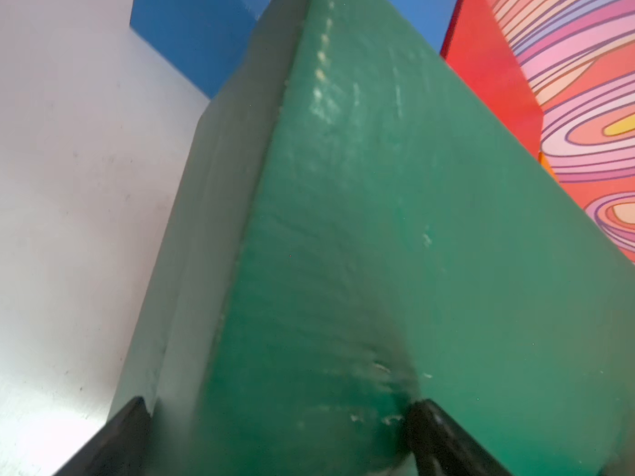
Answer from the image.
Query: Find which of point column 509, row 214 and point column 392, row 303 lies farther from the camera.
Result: It would be point column 509, row 214.
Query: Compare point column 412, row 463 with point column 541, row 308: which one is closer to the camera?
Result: Point column 412, row 463 is the nearer one.
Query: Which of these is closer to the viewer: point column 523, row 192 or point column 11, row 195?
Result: Point column 523, row 192 is in front.
